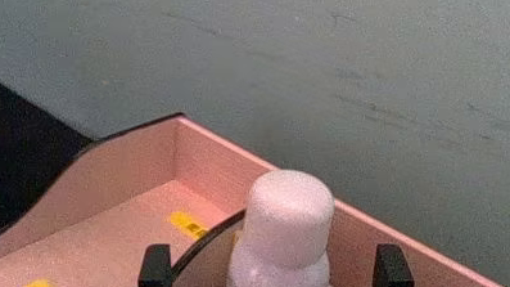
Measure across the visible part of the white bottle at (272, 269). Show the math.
Actual size ≈ 4.3 cm
Edges: (229, 264), (329, 276)
Size in pixels = √((329 - 229)² + (276 - 264)²) = 101 px
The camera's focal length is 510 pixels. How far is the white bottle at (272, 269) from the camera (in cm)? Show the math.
Depth = focal length · actual size / size in pixels = 510 · 4.3 / 101 = 21.7 cm
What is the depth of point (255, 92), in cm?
43.5
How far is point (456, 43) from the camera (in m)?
0.32
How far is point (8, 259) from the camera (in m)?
0.30
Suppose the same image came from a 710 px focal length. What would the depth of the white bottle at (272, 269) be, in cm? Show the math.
Depth = focal length · actual size / size in pixels = 710 · 4.3 / 101 = 30.2 cm
